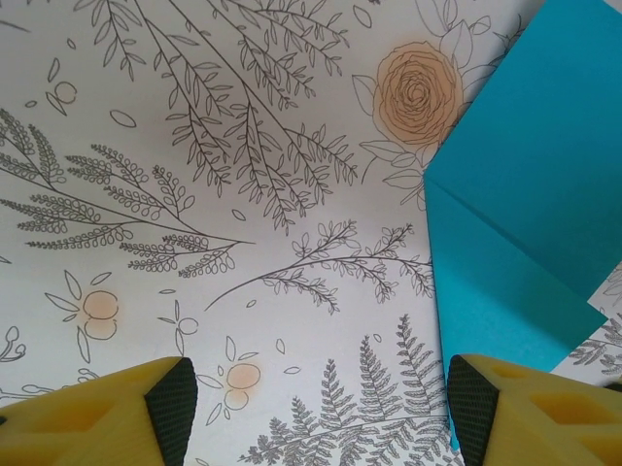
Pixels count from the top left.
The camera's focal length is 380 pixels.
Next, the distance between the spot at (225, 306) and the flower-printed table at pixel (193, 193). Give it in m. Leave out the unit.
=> 0.04
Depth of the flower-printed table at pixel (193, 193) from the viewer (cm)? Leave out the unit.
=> 13
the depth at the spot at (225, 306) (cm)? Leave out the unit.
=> 14
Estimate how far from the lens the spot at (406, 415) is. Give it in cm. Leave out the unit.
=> 18
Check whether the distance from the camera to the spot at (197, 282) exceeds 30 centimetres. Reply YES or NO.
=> NO
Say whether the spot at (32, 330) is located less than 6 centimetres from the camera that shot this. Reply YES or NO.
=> NO
